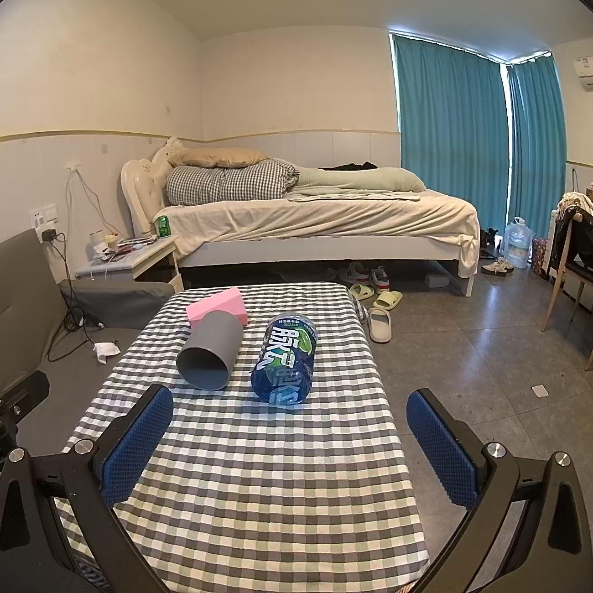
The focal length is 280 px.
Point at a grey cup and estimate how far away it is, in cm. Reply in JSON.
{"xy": [211, 365], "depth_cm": 36.9}
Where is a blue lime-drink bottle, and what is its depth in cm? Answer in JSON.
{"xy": [282, 371], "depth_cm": 28.8}
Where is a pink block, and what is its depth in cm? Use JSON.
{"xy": [229, 301], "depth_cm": 45.3}
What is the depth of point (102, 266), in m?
1.070
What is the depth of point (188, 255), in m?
1.569
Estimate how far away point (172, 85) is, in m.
1.745
